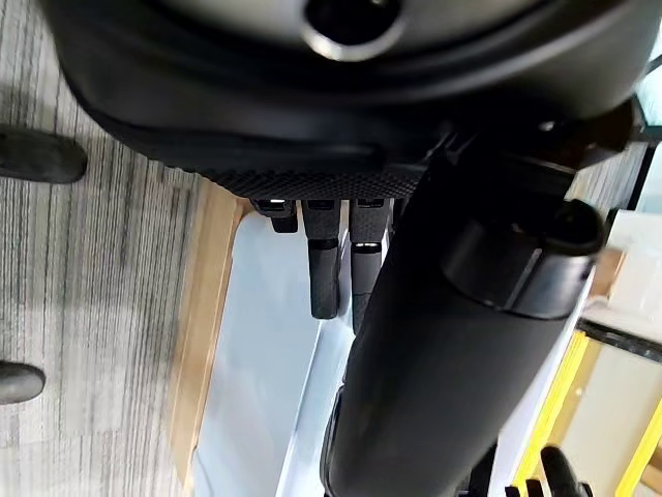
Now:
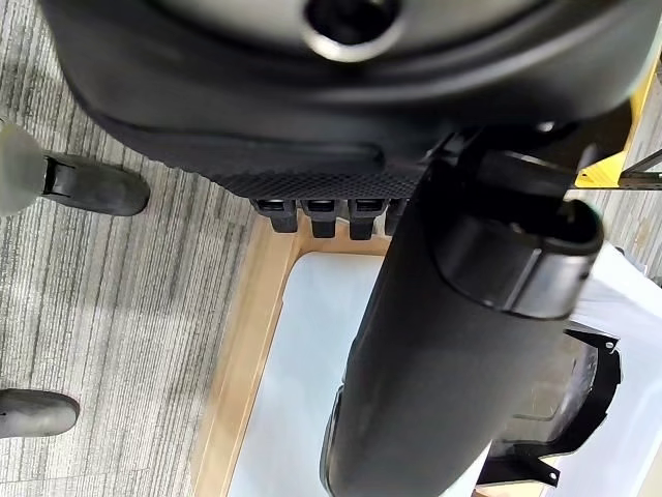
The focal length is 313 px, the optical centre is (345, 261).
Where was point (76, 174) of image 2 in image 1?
[6, 142]
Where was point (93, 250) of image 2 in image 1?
[35, 220]
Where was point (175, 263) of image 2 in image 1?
[122, 230]
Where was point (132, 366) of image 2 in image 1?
[92, 333]
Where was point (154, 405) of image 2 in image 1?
[120, 370]
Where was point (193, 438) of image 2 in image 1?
[164, 397]
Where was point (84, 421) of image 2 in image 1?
[51, 389]
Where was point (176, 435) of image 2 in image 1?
[146, 396]
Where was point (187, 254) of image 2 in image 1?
[134, 220]
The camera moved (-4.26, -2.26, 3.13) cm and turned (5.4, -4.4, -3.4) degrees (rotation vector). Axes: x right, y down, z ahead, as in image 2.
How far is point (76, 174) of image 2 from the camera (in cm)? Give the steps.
Match in image 1: (6, 142)
Lens distortion: small
Without the rotation = (6, 142) rotated by (-5.4, 4.4, 3.4) degrees = (69, 165)
Shift in y = 165 - 174 = -9 px, too small to triangulate
Estimated depth ≈ 40.5 cm
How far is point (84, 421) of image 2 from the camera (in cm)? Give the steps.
Match in image 1: (51, 389)
Lens distortion: small
Without the rotation = (51, 389) rotated by (-5.4, 4.4, 3.4) degrees = (75, 398)
Shift in y = 398 - 421 = -23 px
Pixels from centre = 398 - 261 = 137 px
Depth = (focal length · move down - pixels from centre · move ahead) / shift = (313 · (-2.26) - 137 · 3.13) / (-23) = (-707.38 - 428.81) / (-23) = -1136.19 / (-23) = 49.4 cm
